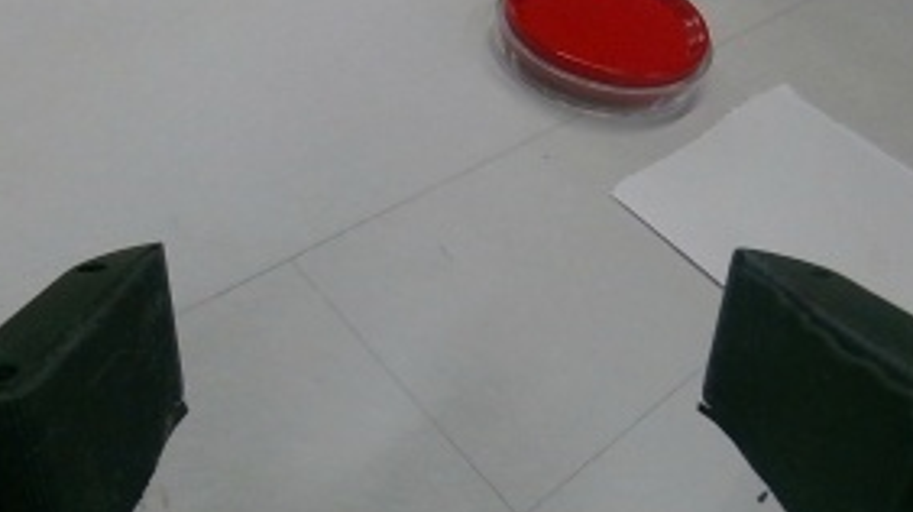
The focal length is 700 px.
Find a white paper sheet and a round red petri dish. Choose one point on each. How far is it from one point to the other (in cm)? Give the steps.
White paper sheet: pixel (781, 186), depth ≈ 23.3 cm
Round red petri dish: pixel (607, 40), depth ≈ 24.5 cm
Difference across the image ≈ 7.7 cm
Depth difference = 24.5 - 23.3 = 1.2 cm
Total distance = √(difference across the image² + depth difference²) = √(7.7² + 1.2²) = 7.8 cm
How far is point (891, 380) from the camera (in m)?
0.070
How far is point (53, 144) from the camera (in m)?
0.203
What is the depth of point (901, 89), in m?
0.276
